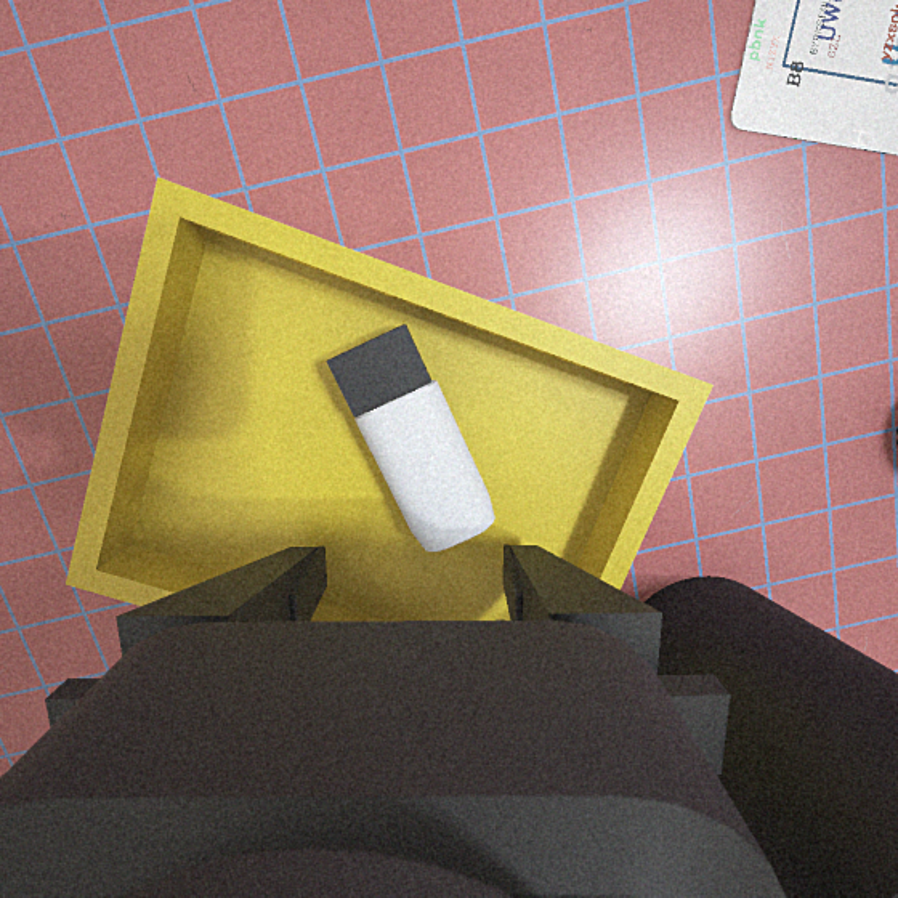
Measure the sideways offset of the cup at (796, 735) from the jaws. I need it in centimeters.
6.9 cm to the right

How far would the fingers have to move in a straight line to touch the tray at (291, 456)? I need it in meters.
roughly 0.043 m

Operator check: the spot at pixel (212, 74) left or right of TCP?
left

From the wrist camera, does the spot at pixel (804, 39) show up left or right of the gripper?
right

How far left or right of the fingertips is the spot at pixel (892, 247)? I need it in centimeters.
12.3 cm to the right

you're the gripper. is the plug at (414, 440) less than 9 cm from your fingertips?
yes

